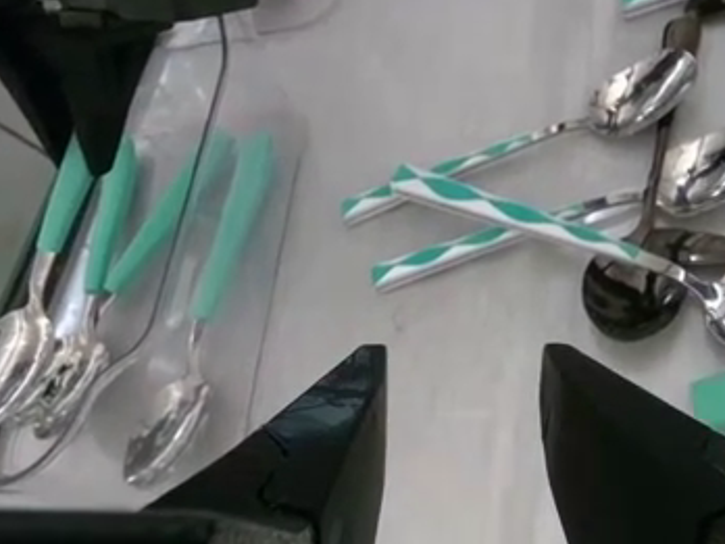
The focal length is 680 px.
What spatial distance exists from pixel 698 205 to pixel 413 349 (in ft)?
0.434

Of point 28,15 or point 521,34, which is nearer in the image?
point 28,15

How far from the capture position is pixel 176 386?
33.1 centimetres

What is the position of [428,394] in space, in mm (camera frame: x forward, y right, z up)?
(287, 28, -52)

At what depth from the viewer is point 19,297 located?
1.329ft

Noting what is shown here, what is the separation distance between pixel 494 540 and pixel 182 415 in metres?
0.152

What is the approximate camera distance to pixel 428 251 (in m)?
0.310

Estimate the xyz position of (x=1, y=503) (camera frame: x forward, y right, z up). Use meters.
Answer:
(0.352, -0.183, -0.118)

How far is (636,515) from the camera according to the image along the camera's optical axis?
7.1cm

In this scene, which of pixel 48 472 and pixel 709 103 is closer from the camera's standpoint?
pixel 709 103

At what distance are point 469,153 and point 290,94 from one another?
0.131 metres

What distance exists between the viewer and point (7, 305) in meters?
0.407

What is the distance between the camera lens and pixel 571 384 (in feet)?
0.292

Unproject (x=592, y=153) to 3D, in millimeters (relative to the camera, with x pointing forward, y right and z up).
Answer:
(308, 107, 55)

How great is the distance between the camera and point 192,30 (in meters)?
0.481

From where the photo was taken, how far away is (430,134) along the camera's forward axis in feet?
1.155

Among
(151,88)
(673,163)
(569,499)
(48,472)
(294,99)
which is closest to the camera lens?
(569,499)

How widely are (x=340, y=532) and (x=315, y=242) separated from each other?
11.24 inches

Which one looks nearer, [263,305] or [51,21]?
[51,21]

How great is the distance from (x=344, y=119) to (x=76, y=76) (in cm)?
14.4

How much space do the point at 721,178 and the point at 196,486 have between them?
0.259 meters

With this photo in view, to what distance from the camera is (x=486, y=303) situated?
295 mm

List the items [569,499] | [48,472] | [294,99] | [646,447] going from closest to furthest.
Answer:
1. [646,447]
2. [569,499]
3. [48,472]
4. [294,99]
